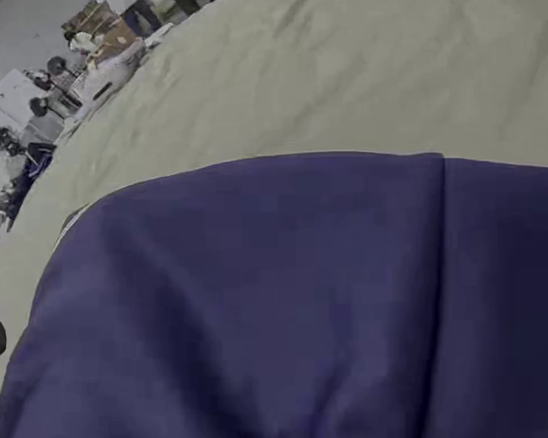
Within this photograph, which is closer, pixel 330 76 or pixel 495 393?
pixel 495 393

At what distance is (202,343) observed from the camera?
0.126 metres

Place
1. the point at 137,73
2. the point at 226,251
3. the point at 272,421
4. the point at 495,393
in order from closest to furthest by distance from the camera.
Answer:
the point at 495,393 → the point at 272,421 → the point at 226,251 → the point at 137,73

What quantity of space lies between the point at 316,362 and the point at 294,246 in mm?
50

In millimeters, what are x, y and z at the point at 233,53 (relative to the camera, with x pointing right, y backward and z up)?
(-48, -375, 208)

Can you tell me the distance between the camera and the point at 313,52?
0.876 ft

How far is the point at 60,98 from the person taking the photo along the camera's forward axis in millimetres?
4196

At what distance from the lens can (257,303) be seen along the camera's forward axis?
5.12 inches

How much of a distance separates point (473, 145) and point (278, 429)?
0.495 feet

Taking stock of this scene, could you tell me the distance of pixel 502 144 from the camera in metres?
0.127

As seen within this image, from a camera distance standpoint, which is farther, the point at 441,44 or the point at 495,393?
the point at 441,44

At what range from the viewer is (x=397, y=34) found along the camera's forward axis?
0.225m

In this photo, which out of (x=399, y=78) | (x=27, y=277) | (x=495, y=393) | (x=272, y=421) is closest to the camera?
(x=495, y=393)

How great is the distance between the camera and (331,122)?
0.196 meters

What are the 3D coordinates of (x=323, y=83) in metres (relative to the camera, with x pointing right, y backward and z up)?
(0.035, -0.229, 0.102)

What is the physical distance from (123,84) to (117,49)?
14.7 centimetres

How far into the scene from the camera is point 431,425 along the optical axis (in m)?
0.079

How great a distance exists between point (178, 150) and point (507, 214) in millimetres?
263

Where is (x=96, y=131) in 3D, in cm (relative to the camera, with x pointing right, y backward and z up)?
(-35.6, -59.7, 19.9)

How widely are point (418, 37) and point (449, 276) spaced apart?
19.8cm

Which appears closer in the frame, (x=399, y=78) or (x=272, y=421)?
(x=272, y=421)

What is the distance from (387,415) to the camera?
0.276ft
